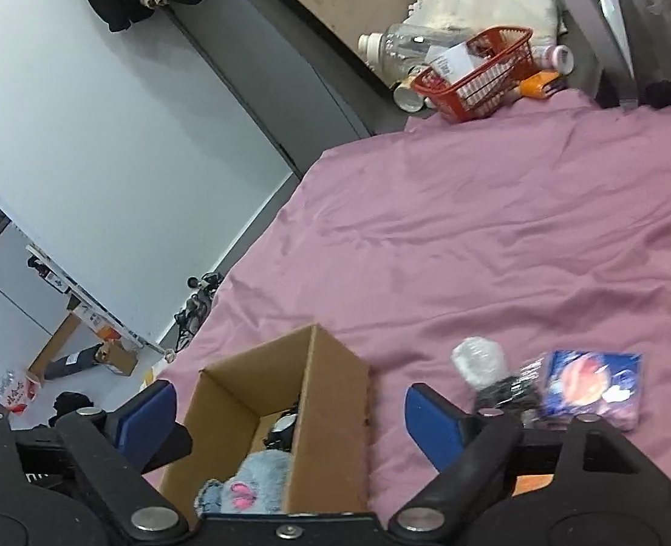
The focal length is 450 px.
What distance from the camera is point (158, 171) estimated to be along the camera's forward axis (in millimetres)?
1511

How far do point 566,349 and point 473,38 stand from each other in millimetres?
614

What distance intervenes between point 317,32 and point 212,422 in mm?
731

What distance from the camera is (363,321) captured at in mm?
491

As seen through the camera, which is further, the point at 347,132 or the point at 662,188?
the point at 347,132

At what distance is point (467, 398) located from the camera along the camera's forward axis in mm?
348

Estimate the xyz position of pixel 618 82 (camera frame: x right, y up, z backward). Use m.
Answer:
(0.492, 0.321, -0.616)

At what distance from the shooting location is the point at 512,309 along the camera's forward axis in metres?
0.365

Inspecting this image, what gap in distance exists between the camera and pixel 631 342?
0.953 ft

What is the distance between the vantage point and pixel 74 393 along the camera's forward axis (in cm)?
167.0

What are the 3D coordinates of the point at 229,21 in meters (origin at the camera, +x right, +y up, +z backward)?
(-0.342, 0.865, -1.356)

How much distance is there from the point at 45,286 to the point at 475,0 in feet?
8.255

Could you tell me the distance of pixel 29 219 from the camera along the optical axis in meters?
1.224

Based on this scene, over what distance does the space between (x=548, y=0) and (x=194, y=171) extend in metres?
1.318

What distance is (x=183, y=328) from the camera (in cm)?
146.3

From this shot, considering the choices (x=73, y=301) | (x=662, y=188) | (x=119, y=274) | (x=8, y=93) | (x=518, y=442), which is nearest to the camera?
(x=518, y=442)

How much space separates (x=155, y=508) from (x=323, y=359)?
31.1 centimetres

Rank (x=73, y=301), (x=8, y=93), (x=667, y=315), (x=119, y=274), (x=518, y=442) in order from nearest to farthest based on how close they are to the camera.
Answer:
(x=518, y=442)
(x=667, y=315)
(x=8, y=93)
(x=119, y=274)
(x=73, y=301)

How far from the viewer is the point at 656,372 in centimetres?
26.2

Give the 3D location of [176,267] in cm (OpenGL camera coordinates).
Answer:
(-58.1, 2.0, -159.3)

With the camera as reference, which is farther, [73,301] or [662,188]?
[73,301]

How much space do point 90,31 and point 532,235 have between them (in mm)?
1542

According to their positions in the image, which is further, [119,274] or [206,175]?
[206,175]
